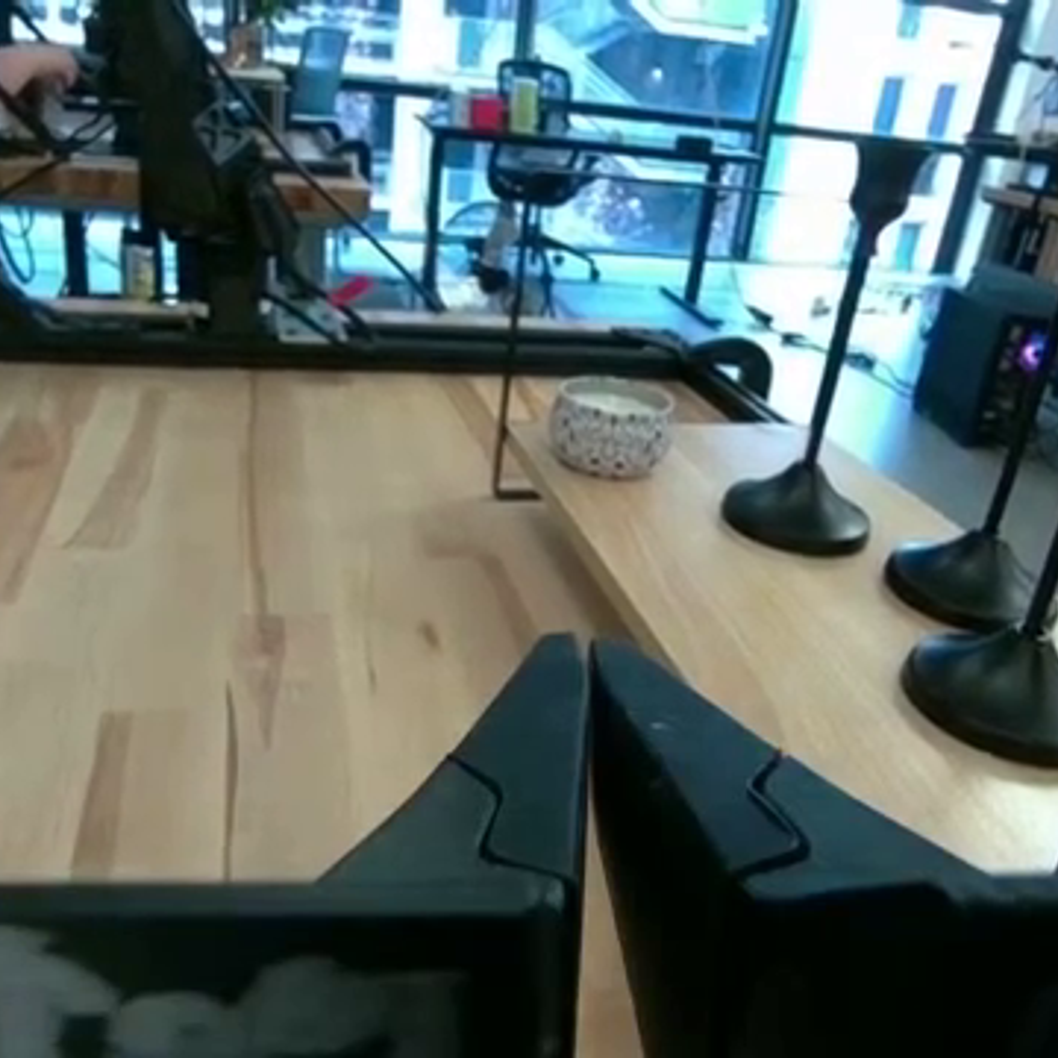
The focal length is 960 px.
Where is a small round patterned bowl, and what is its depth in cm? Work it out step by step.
Location: (609, 409)
Edges: (551, 427), (668, 427)
Span in the image = 668 − 551 = 117 px
Physical span ≈ 5.8 cm
Distance = focal length × physical span / span in the image = 960 × 5.8 / 117 = 47.6 cm
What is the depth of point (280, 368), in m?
0.728
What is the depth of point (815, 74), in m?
4.004
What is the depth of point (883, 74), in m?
4.039
